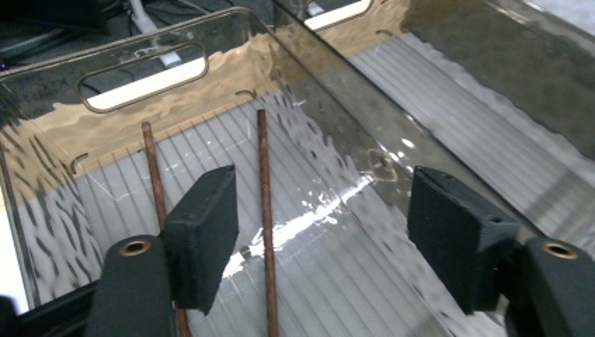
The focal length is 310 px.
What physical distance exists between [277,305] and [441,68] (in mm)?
268

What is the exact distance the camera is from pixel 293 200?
0.214 m

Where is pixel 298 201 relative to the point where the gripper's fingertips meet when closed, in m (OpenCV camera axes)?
(-0.009, 0.016, 0.101)

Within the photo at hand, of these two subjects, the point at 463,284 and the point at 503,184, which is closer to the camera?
the point at 463,284

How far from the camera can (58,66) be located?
0.170m

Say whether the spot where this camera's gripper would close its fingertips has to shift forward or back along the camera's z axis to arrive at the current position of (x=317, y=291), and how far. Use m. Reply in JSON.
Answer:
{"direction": "forward", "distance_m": 0.071}

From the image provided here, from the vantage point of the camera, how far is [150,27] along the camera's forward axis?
4.292ft

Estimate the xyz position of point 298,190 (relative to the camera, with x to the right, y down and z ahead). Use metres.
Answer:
(0.000, 0.015, 0.218)

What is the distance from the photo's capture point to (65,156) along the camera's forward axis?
20.9 cm

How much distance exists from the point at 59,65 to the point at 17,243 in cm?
10.7

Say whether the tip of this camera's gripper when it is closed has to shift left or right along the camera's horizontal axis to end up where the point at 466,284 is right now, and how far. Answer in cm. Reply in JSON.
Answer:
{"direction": "right", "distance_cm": 3.1}

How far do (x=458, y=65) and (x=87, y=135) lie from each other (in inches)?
12.76

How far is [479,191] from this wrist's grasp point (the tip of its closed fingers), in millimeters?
77

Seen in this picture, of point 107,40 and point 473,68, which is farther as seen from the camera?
point 107,40

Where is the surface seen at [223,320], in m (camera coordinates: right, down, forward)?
(-0.042, 0.086, 0.171)

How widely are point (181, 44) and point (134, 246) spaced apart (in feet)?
0.572

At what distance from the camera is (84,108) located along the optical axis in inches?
7.74

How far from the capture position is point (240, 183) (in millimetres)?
218

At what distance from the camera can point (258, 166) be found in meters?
0.227

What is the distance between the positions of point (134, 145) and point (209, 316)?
13.6 centimetres

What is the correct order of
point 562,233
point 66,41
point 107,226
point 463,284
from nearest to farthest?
point 463,284 < point 107,226 < point 562,233 < point 66,41

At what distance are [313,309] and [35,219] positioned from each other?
0.480 feet

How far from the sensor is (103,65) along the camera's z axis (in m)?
0.183

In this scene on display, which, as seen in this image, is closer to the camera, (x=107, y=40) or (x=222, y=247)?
(x=222, y=247)

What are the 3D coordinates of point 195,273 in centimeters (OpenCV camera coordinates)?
(-2.3, 2.3, 6.8)

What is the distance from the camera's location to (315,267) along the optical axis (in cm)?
19.1

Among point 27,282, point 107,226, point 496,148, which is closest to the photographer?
point 27,282
